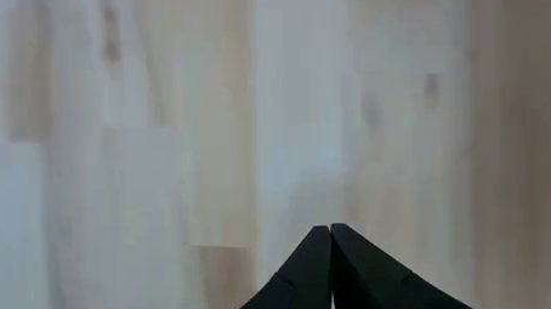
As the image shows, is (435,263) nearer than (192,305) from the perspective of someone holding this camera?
Yes

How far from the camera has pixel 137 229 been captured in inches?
8.24

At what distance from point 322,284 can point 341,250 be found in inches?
0.73

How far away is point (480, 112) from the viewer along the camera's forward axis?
158mm

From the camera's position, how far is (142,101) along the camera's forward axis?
20.8 centimetres

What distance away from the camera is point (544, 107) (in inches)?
5.94

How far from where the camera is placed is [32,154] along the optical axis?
231mm

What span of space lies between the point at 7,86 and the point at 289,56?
172mm

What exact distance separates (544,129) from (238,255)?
14.4 cm

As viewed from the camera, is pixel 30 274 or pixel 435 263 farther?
pixel 30 274

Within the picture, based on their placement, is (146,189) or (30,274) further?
(30,274)

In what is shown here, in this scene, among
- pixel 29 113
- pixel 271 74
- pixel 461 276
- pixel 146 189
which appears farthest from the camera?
pixel 29 113

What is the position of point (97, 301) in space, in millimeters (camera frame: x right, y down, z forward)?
(-99, 82, 218)

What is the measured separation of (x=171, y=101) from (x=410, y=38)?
11.8 cm

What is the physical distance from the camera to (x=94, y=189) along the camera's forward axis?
0.218m

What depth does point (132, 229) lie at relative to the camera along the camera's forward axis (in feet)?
0.689

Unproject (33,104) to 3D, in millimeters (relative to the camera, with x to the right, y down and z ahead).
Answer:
(-138, -28, 231)

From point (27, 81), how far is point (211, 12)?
0.120m

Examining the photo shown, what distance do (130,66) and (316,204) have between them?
12.1 cm

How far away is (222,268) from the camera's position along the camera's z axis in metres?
0.194

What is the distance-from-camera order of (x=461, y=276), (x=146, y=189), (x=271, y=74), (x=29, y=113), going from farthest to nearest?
(x=29, y=113), (x=146, y=189), (x=271, y=74), (x=461, y=276)

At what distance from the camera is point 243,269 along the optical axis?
190 millimetres

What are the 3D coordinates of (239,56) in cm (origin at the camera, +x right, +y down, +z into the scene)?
(-1.7, -4.7, 19.1)
